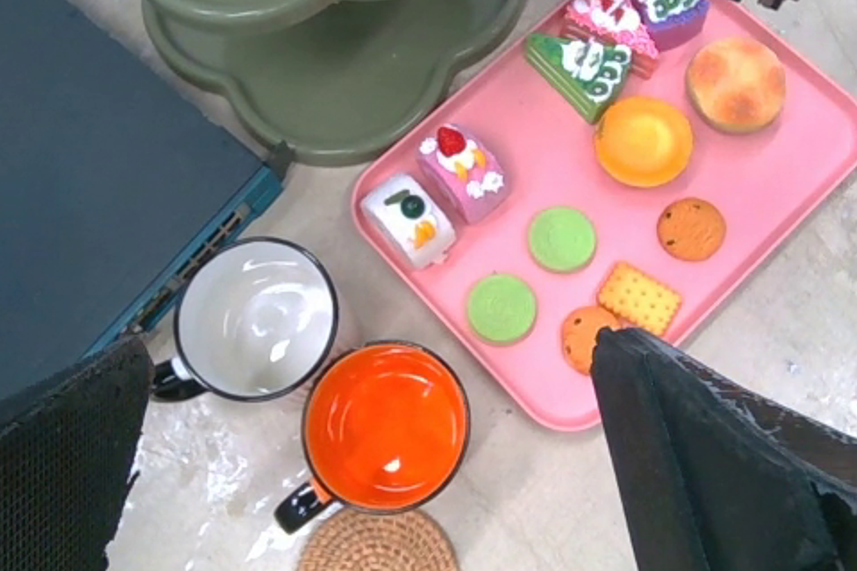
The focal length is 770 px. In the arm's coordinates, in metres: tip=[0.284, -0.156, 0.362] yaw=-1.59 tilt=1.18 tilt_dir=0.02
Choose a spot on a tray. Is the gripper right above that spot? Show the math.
Tray: at (768, 174)
Where the gripper would land: (446, 442)
Error right in the image ≈ 0.214 m
Error up in the image ≈ 0.177 m
Image right, in the arm's axes = (cos(yaw), sin(yaw)) = (cos(-1.59), sin(-1.59)) = (-0.019, -1.000)
Image up, in the arm's axes = (-sin(yaw), cos(yaw)) = (1.000, -0.019)
Move = error right × image right + error up × image up = 0.214 × (-0.019, -1.000) + 0.177 × (1.000, -0.019) = (0.173, -0.217) m
Goal = tip + move = (0.284, -0.156) + (0.173, -0.217) = (0.457, -0.373) m
Length of the move = √(0.173² + (-0.217)²) = 0.278 m
Lined up (within 0.02 m)? 0.278 ≥ 0.02, so no
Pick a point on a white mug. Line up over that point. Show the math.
White mug: at (263, 321)
Where the gripper would land: (446, 442)
Error right in the image ≈ -0.099 m
Error up in the image ≈ 0.063 m
Image right, in the arm's axes = (cos(yaw), sin(yaw)) = (cos(-1.59), sin(-1.59)) = (-0.019, -1.000)
Image up, in the arm's axes = (-sin(yaw), cos(yaw)) = (1.000, -0.019)
Move = error right × image right + error up × image up = -0.099 × (-0.019, -1.000) + 0.063 × (1.000, -0.019) = (0.065, 0.098) m
Goal = tip + move = (0.284, -0.156) + (0.065, 0.098) = (0.349, -0.058) m
Length of the move = √(0.065² + 0.098²) = 0.118 m
Lined up before the move (within 0.02 m)? 0.118 ≥ 0.02, so no
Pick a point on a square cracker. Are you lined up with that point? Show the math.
Square cracker: at (637, 298)
Where the gripper would land: (446, 442)
Error right in the image ≈ 0.118 m
Error up in the image ≈ 0.092 m
Image right, in the arm's axes = (cos(yaw), sin(yaw)) = (cos(-1.59), sin(-1.59)) = (-0.019, -1.000)
Image up, in the arm's axes = (-sin(yaw), cos(yaw)) = (1.000, -0.019)
Move = error right × image right + error up × image up = 0.118 × (-0.019, -1.000) + 0.092 × (1.000, -0.019) = (0.090, -0.120) m
Goal = tip + move = (0.284, -0.156) + (0.090, -0.120) = (0.374, -0.276) m
Length of the move = √(0.090² + (-0.120)²) = 0.150 m
Lined up (within 0.02 m)? 0.150 ≥ 0.02, so no
